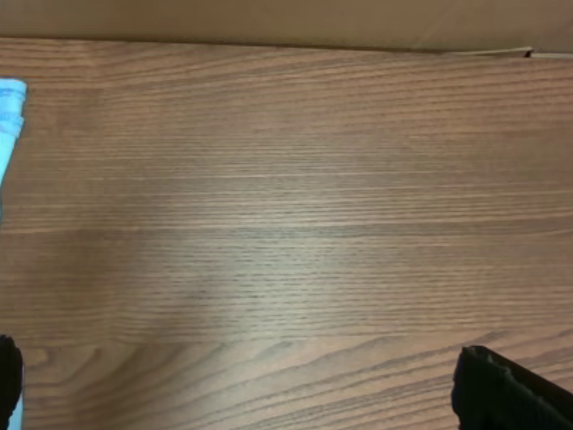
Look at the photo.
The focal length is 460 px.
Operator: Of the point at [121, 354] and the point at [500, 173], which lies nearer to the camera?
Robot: I'd say the point at [121, 354].
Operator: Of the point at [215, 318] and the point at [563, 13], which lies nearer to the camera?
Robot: I'd say the point at [215, 318].
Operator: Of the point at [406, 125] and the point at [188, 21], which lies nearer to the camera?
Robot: I'd say the point at [188, 21].
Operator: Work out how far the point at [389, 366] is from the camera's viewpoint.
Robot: Around 382 millimeters.
